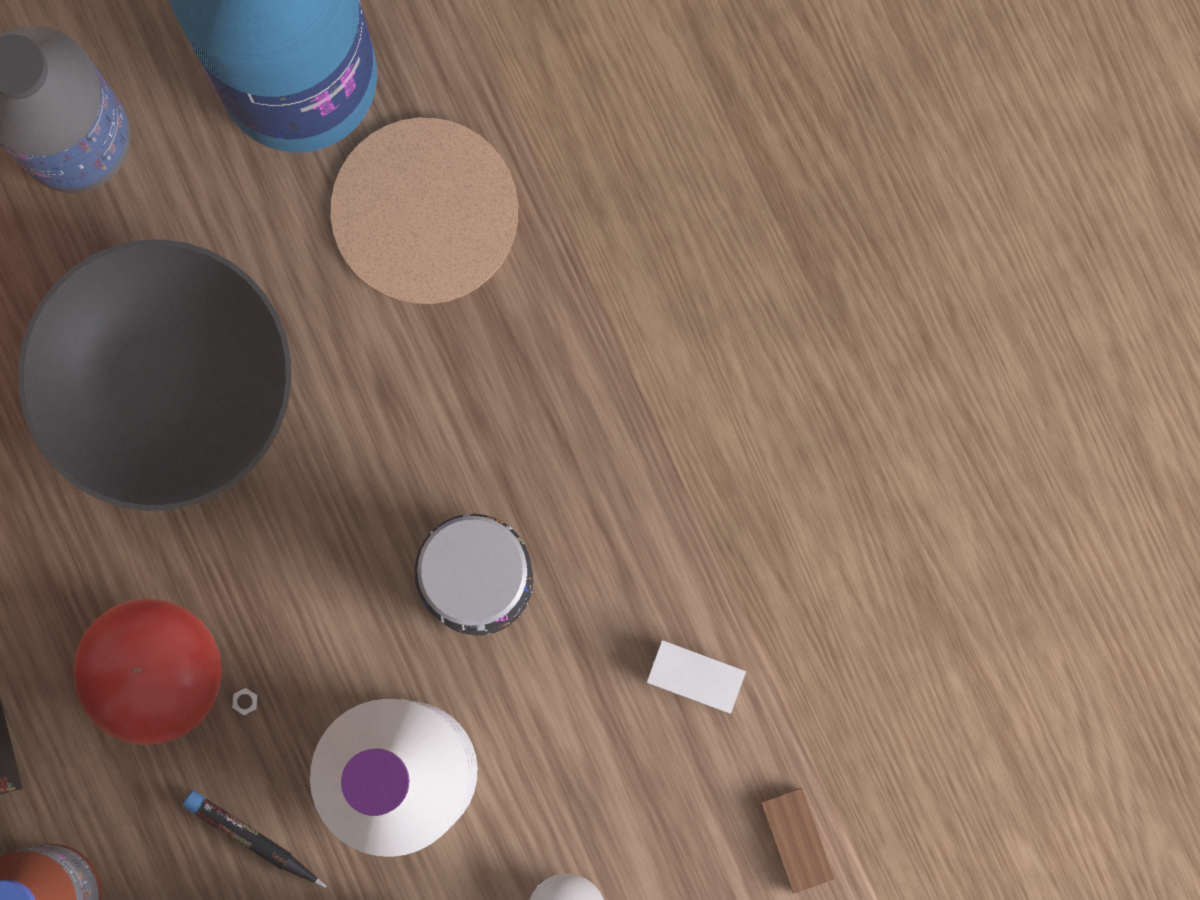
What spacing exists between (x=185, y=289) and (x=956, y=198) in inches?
35.54

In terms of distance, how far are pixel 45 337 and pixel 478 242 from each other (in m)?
0.241

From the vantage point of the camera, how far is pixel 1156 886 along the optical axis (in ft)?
7.838

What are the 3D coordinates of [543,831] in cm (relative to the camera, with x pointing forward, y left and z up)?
(168.4, 3.1, -20.7)

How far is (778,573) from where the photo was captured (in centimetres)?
240.6

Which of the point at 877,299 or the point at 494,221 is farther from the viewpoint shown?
the point at 877,299

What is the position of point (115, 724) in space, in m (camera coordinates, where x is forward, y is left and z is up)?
(1.628, 0.254, -0.144)

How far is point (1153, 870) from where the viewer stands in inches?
94.09

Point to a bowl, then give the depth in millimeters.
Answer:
[154, 375], 1699 millimeters

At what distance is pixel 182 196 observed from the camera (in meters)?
1.712

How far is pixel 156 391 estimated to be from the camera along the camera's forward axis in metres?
1.698

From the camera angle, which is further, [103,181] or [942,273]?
[942,273]

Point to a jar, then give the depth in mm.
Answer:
(474, 574), 1579 mm

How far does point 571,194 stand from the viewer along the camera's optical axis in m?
2.430

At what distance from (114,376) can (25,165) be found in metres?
0.129

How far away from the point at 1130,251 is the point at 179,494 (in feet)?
3.327

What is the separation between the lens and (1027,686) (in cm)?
240.1

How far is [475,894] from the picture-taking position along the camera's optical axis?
168.1 cm

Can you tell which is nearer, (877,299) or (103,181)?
(103,181)
